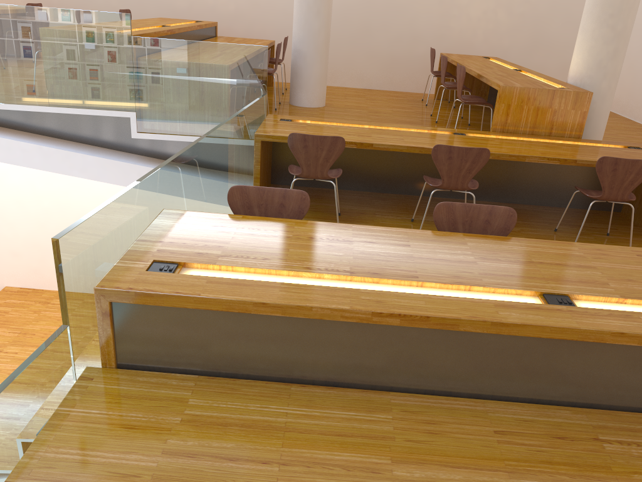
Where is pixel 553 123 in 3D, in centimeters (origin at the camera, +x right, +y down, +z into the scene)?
(195, -98, 466)

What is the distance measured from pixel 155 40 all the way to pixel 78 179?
518 cm

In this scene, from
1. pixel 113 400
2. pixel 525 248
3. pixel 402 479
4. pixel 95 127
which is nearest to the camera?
pixel 402 479

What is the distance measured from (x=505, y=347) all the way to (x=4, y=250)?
9692mm

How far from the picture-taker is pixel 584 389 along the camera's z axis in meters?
1.91

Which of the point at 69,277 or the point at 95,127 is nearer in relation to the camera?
the point at 69,277

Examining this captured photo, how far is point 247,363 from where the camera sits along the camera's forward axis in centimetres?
192

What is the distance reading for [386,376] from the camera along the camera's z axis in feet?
6.30

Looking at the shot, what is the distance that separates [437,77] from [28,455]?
7055 mm

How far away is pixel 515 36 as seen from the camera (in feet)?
25.5

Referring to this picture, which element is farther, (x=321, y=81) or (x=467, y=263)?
(x=321, y=81)

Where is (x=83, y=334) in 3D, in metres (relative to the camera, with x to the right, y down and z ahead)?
(-0.85, 0.33, 1.98)

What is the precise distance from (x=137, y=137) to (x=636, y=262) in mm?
3891

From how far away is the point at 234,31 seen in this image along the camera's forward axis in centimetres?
792

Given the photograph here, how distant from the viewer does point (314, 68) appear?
626cm

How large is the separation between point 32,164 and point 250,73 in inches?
80.4

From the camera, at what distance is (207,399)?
1.83 m

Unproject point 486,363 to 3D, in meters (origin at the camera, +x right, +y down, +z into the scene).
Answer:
(0.56, 0.42, 1.88)

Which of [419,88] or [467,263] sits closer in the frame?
[467,263]

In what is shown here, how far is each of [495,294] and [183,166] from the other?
5.42 ft

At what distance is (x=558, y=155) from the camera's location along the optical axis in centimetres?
405

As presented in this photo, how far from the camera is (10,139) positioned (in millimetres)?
4685

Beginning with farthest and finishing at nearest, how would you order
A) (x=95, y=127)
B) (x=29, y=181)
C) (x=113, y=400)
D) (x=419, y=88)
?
(x=29, y=181) > (x=419, y=88) > (x=95, y=127) > (x=113, y=400)
